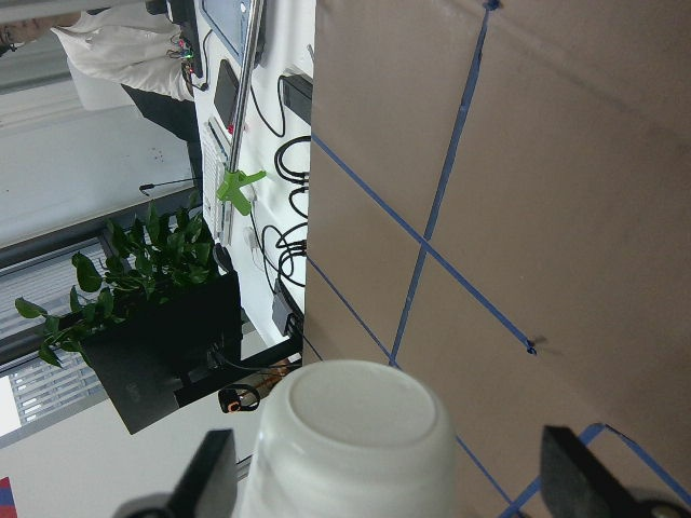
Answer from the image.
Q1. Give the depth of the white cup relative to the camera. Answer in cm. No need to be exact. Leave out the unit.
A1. 14

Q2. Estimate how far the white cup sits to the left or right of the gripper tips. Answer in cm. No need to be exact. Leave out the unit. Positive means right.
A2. -1

